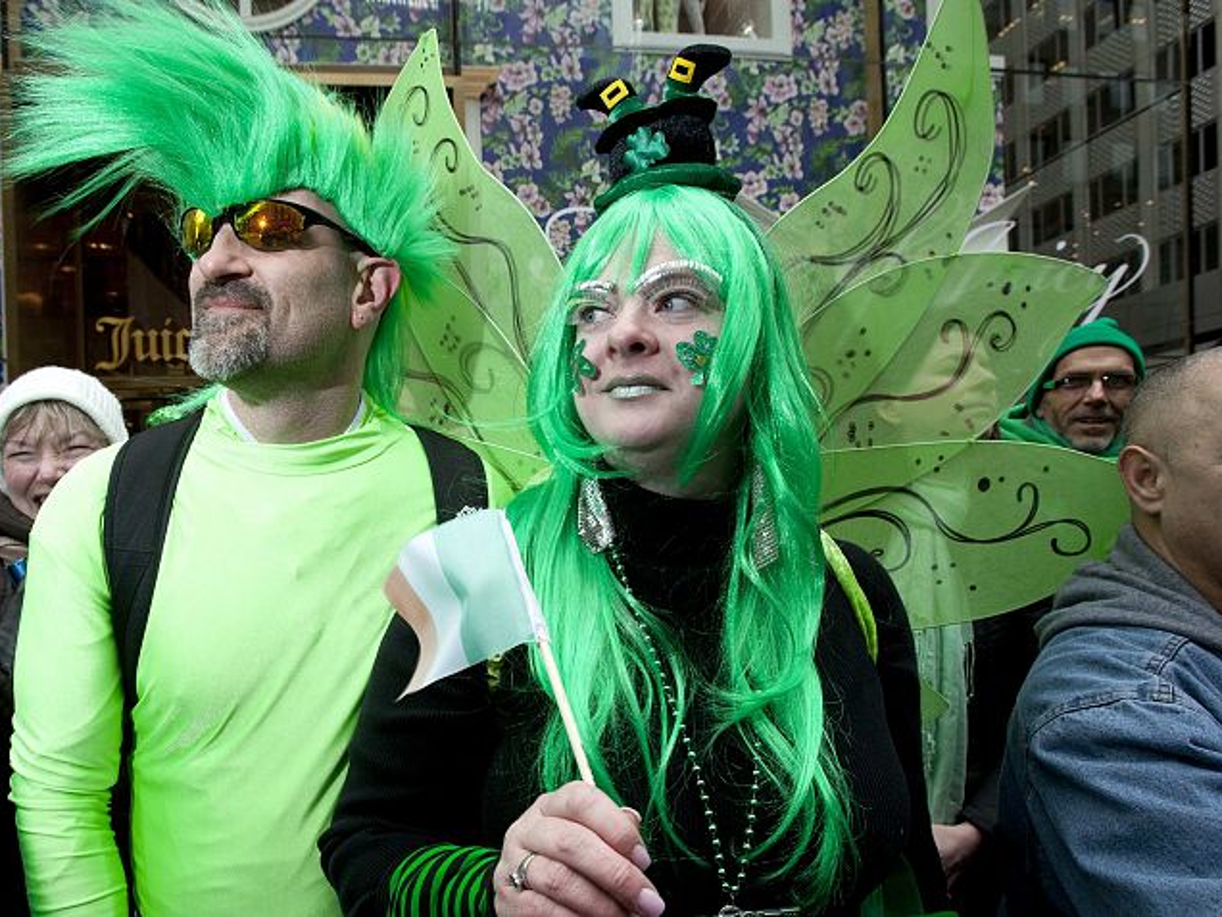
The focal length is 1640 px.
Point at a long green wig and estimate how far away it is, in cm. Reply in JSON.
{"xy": [752, 594], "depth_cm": 124.9}
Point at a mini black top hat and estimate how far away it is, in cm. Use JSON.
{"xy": [661, 129], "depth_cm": 131.9}
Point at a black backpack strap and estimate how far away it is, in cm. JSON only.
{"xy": [137, 577], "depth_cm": 138.6}
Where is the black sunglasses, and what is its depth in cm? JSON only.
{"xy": [260, 227], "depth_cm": 147.5}
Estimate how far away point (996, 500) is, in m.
1.461
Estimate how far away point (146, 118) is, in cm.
151.6
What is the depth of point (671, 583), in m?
1.256
